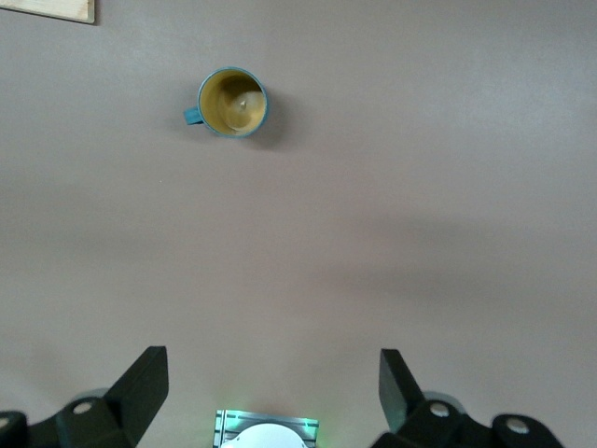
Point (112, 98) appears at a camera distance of 52 centimetres.
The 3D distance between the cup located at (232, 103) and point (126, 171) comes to 20 centimetres.
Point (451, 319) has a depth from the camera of 64 centimetres.
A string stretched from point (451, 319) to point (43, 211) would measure 71 centimetres.
